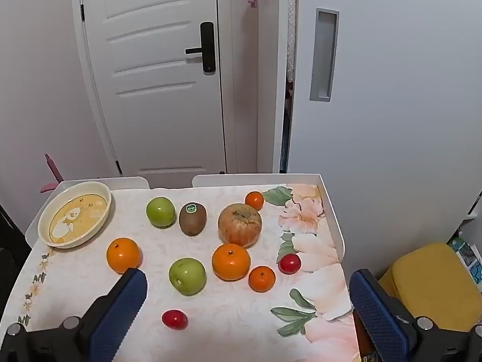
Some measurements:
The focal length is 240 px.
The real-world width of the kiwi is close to 0.049 m.
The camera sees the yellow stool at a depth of 0.634 m.
